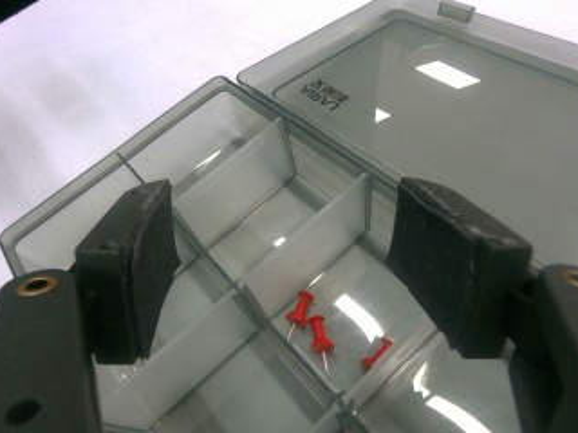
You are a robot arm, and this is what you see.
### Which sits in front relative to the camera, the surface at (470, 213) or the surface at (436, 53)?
It looks like the surface at (470, 213) is nearer.

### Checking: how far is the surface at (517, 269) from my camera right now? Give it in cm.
The depth is 7.7 cm.

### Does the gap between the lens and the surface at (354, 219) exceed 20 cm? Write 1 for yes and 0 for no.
0

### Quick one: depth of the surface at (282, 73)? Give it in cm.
Its depth is about 23.9 cm.

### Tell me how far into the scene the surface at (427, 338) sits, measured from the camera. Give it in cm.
About 15.4 cm.

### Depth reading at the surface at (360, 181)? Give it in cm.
I'd say 14.7 cm.

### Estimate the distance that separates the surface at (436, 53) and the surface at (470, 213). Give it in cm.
18.4 cm or so.

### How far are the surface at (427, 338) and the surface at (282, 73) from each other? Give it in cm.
Somewhere around 16.8 cm.

